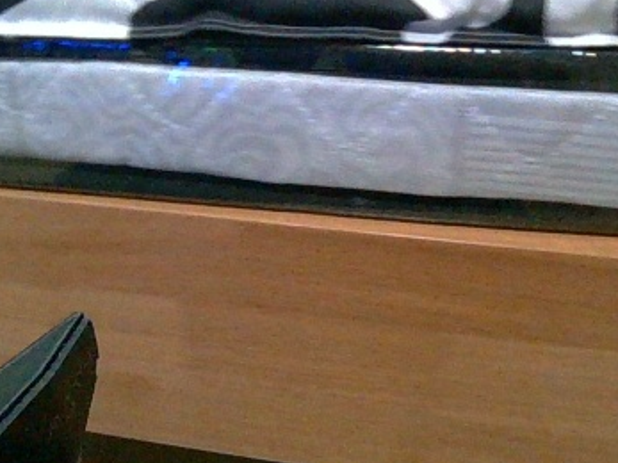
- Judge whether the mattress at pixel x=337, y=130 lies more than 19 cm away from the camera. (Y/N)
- Y.
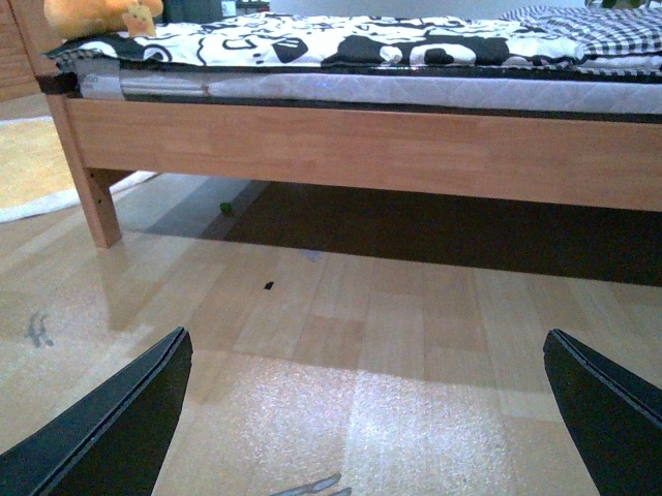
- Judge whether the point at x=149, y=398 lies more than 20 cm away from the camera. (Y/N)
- N.
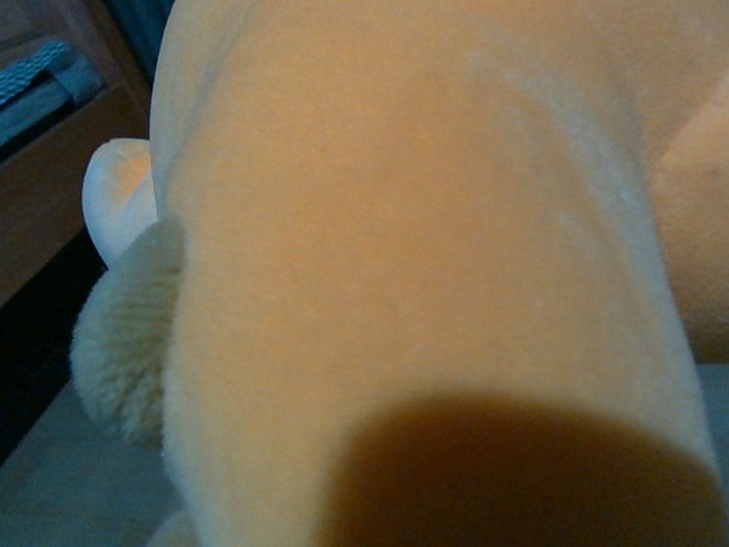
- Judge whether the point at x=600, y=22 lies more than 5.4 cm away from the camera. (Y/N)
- Y.
